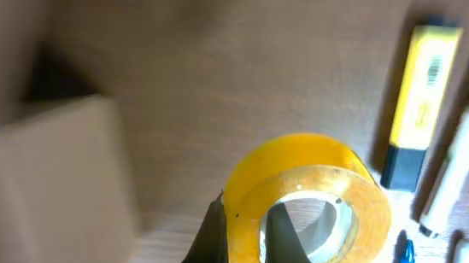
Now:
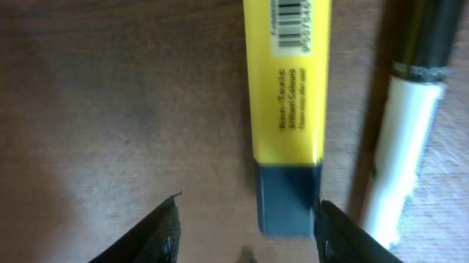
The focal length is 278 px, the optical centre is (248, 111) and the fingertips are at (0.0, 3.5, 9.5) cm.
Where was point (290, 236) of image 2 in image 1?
[402, 190]
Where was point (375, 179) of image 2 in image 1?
[448, 164]
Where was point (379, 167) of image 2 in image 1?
[452, 157]
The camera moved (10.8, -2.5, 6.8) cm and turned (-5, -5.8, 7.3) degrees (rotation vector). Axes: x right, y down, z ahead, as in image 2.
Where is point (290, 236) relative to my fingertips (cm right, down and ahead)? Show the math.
Same point in image 1: (402, 190)
Lens distortion: small
Corrected for the turn = (402, 190) rotated by (5, 5.8, -7.3) degrees = (446, 146)
Shift in x = 446 − 290 = 156 px
Pixels from centre = 446 − 248 = 198 px
Depth = (focal length × move right − pixels from centre × move ahead) / shift = (278 × 10.8 − 198 × 6.8) / 156 = (3002.4 − 1346.4) / 156 = 1656 / 156 = 10.6 cm
Right of the camera = (x − centre x) × depth / focal length = (290 − 248) × 10.6 / 278 = 1.6 cm
Down from the camera = (y − centre y) × depth / focal length = (236 − 111) × 10.6 / 278 = 4.8 cm
From the fingertips = (right, down, depth) − fingertips = (1.6, 4.8, 10.6) − (0.0, 3.5, 9.5) = (1.6, 1.3, 1.1) cm
If I closed now, would that point be between the fingertips? maybe
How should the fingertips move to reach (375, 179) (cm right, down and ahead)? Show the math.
Same point in image 1: (448, 164)
Lens distortion: small
Corrected for the turn = (448, 164) rotated by (5, 5.8, -7.3) degrees = (496, 113)
Shift in x = 496 − 375 = 121 px
Pixels from centre = 496 − 248 = 248 px
Depth = (focal length × move right − pixels from centre × move ahead) / shift = (278 × 10.8 − 248 × 6.8) / 121 = (3002.4 − 1686.4) / 121 = 1316 / 121 = 10.9 cm
Right of the camera = (x − centre x) × depth / focal length = (375 − 248) × 10.9 / 278 = 5.0 cm
Down from the camera = (y − centre y) × depth / focal length = (179 − 111) × 10.9 / 278 = 2.7 cm
From the fingertips = (right, down, depth) − fingertips = (5.0, 2.7, 10.9) − (0.0, 3.5, 9.5) = (5.0, -0.8, 1.4) cm
If I closed now, would that point be between the fingertips? no
